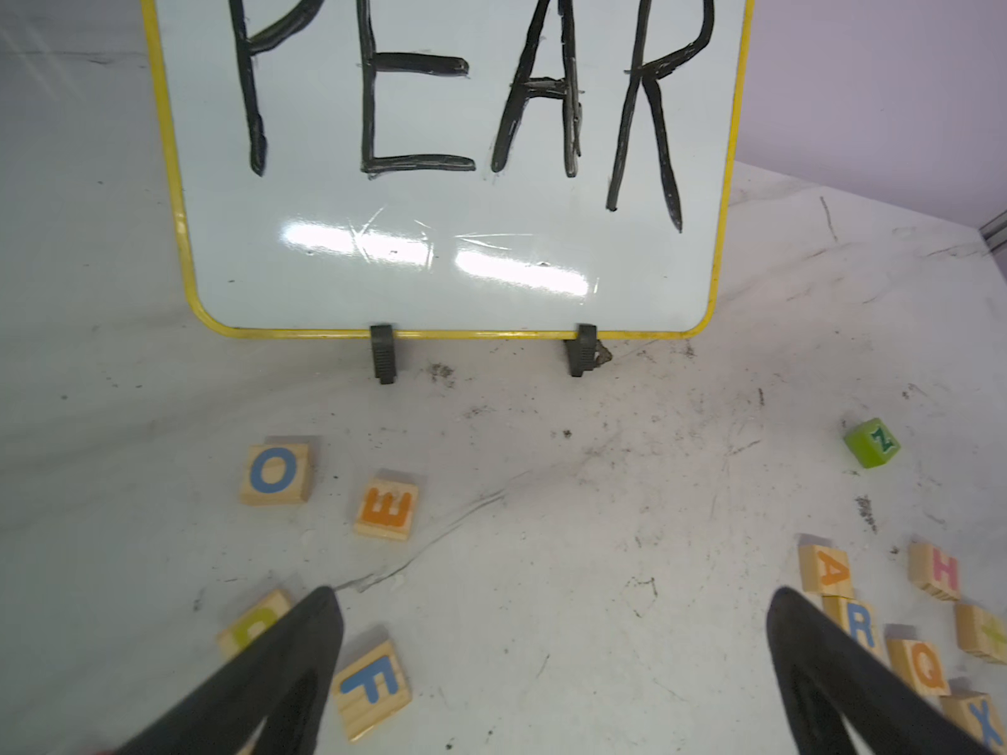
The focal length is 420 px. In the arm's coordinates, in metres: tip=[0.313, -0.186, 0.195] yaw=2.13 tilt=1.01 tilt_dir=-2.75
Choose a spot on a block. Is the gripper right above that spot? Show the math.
Block: pixel (370, 690)
Spot straight below the gripper: (477, 625)
Offset right in the image ≈ -0.051 m
Offset up in the image ≈ -0.027 m
Image right, in the arm's axes = (cos(yaw), sin(yaw)) = (cos(2.13), sin(2.13)) = (-0.531, 0.848)
Image up, in the arm's axes = (-sin(yaw), cos(yaw)) = (-0.848, -0.531)
Move = offset right × image right + offset up × image up = -0.051 × (-0.531, 0.848) + (-0.027) × (-0.848, -0.531) = (0.050, -0.029) m
Target = tip + move = (0.313, -0.186) + (0.050, -0.029) = (0.363, -0.215) m
Length of the move = √(0.050² + (-0.029)²) = 0.058 m
Lined up (within 0.02 m)? 0.058 ≥ 0.02, so no
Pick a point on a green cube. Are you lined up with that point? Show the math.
Green cube: pixel (873, 444)
Spot straight below the gripper: (477, 625)
Offset right in the image ≈ 0.317 m
Offset up in the image ≈ 0.125 m
Image right, in the arm's axes = (cos(yaw), sin(yaw)) = (cos(2.13), sin(2.13)) = (-0.531, 0.848)
Image up, in the arm's axes = (-sin(yaw), cos(yaw)) = (-0.848, -0.531)
Move = offset right × image right + offset up × image up = 0.317 × (-0.531, 0.848) + 0.125 × (-0.848, -0.531) = (-0.274, 0.202) m
Target = tip + move = (0.313, -0.186) + (-0.274, 0.202) = (0.039, 0.016) m
Length of the move = √((-0.274)² + 0.202²) = 0.340 m
Lined up (within 0.02 m)? 0.340 ≥ 0.02, so no
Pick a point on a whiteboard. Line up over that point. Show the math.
Whiteboard: pixel (320, 250)
Spot straight below the gripper: (477, 625)
Offset right in the image ≈ -0.119 m
Offset up in the image ≈ 0.185 m
Image right, in the arm's axes = (cos(yaw), sin(yaw)) = (cos(2.13), sin(2.13)) = (-0.531, 0.848)
Image up, in the arm's axes = (-sin(yaw), cos(yaw)) = (-0.848, -0.531)
Move = offset right × image right + offset up × image up = -0.119 × (-0.531, 0.848) + 0.185 × (-0.848, -0.531) = (-0.094, -0.199) m
Target = tip + move = (0.313, -0.186) + (-0.094, -0.199) = (0.219, -0.385) m
Length of the move = √((-0.094)² + (-0.199)²) = 0.220 m
Already lined up (within 0.02 m)? 0.220 ≥ 0.02, so no
